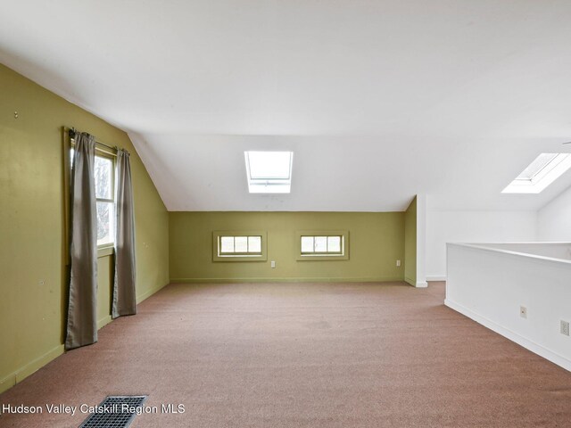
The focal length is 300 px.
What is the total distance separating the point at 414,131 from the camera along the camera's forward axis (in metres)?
3.67

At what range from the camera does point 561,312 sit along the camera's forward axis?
2531mm

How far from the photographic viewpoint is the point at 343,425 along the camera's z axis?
1802 mm

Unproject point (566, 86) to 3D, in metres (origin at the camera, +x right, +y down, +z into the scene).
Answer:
(2.26, -1.02, 2.43)

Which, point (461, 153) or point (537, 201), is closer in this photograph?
point (461, 153)

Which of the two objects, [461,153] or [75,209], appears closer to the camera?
[75,209]

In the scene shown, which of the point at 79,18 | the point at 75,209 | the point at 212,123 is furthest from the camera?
the point at 212,123

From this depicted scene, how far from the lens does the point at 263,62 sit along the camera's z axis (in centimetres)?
208

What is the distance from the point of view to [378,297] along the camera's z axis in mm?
4512

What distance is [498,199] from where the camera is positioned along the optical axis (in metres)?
5.25

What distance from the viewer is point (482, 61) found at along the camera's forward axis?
2037 millimetres

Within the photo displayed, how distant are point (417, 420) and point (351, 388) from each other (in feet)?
1.53

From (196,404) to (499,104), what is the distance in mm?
3539

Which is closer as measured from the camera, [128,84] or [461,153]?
[128,84]

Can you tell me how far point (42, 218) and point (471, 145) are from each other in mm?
5028

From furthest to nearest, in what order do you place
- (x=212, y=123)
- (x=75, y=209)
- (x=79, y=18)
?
(x=212, y=123), (x=75, y=209), (x=79, y=18)

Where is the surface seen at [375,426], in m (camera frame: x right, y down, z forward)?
(0.53, 1.27, 1.79)

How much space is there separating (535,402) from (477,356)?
25.9 inches

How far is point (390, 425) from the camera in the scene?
180cm

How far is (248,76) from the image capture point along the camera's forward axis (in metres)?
2.28

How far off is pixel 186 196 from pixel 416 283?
163 inches

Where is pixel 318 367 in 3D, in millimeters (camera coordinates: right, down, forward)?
(266, 1259, 2469)

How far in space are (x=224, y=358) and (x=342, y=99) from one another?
2514 mm
